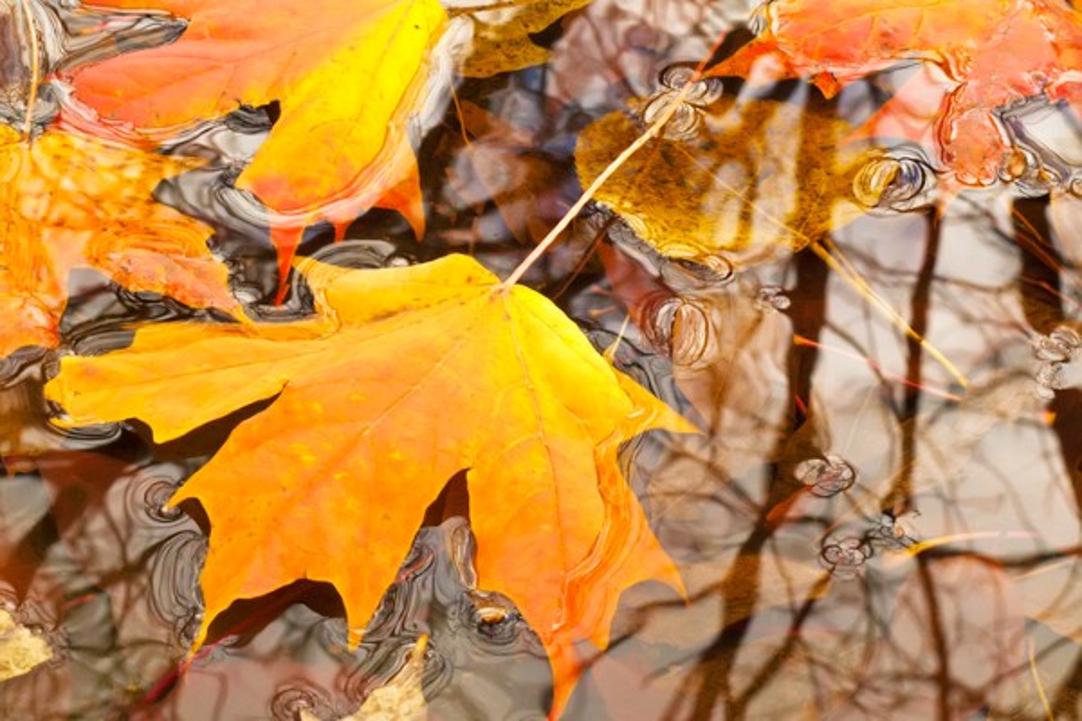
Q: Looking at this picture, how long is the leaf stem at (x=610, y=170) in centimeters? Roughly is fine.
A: 7 centimetres
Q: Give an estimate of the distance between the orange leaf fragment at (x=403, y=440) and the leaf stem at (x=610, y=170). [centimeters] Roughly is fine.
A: 8 centimetres
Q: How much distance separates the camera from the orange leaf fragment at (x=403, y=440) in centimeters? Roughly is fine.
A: 26 centimetres
